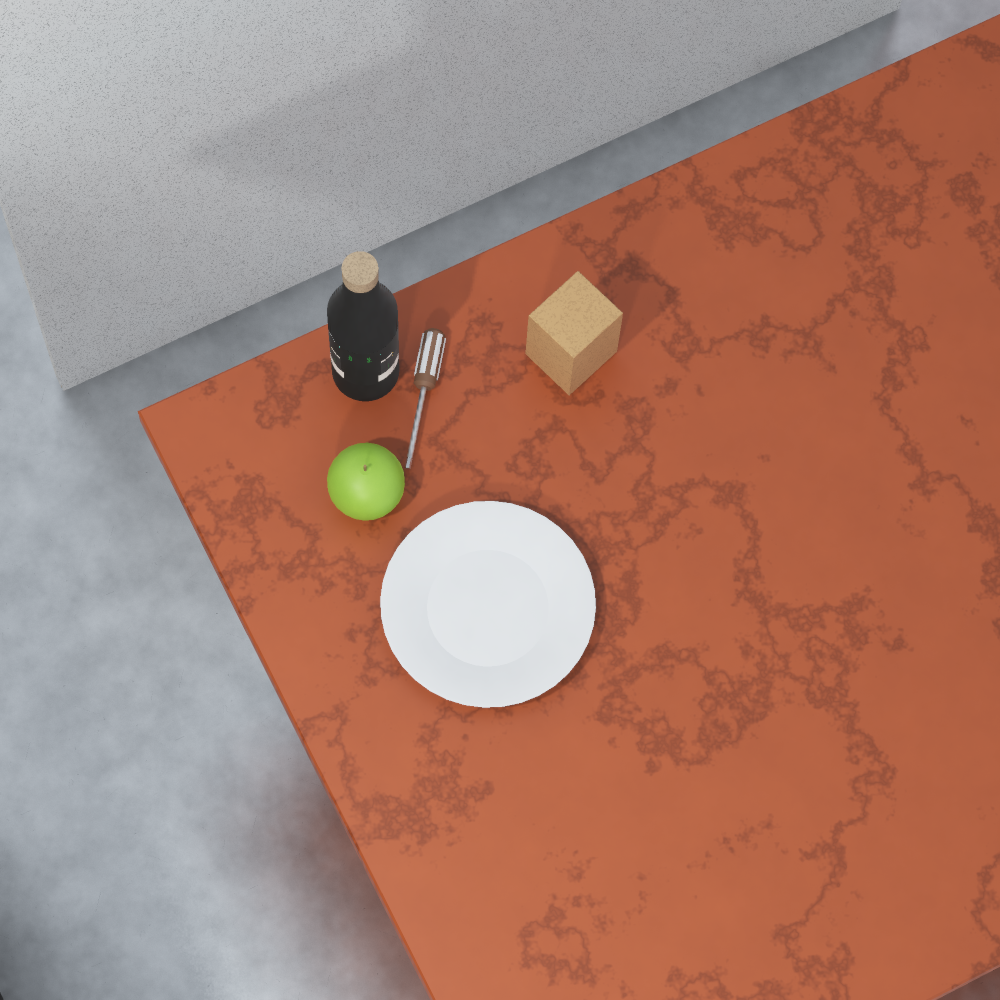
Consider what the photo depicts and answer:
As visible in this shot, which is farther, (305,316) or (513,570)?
(305,316)

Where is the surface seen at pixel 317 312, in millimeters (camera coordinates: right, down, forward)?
(-212, -218, 3537)

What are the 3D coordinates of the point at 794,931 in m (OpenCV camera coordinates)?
(0.247, 0.362, 2.551)

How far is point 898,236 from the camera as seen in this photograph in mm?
2756

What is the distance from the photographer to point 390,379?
2671 millimetres

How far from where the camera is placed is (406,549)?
8.639ft

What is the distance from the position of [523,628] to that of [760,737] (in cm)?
22.4

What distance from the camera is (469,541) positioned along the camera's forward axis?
2.646m

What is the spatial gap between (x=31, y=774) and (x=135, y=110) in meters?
0.804

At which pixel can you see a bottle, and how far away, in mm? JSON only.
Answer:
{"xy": [363, 331], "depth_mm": 2551}

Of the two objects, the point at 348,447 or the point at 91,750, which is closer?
the point at 348,447

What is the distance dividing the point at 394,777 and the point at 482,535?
0.743ft

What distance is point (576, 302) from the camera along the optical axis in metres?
2.628

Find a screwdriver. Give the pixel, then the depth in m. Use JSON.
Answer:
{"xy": [425, 377], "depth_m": 2.681}

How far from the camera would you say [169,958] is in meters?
3.294

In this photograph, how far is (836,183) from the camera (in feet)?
9.092

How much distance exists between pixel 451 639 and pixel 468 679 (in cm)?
4.1

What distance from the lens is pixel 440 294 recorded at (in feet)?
8.950
